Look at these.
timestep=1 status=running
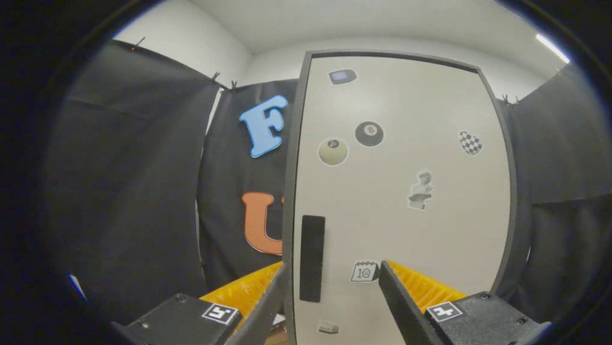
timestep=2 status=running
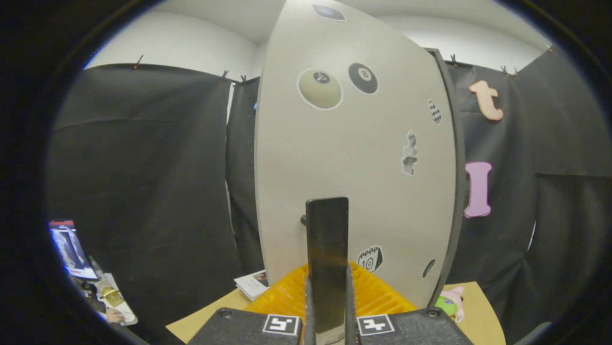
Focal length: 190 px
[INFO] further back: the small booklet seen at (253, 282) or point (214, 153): point (214, 153)
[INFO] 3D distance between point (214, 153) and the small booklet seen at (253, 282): 774 millimeters
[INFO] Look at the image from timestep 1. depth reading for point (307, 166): 320 millimeters
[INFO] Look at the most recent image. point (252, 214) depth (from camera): 1011 millimeters
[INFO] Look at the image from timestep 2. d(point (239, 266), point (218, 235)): 272 millimeters
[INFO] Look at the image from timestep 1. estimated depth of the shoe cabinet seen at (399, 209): 258 millimeters
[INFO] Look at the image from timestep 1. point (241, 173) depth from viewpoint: 910 millimeters
